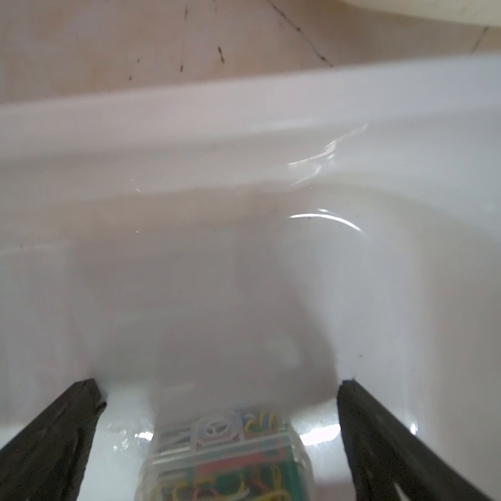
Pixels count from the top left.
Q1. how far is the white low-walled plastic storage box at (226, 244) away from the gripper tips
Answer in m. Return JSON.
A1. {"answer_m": 0.050}

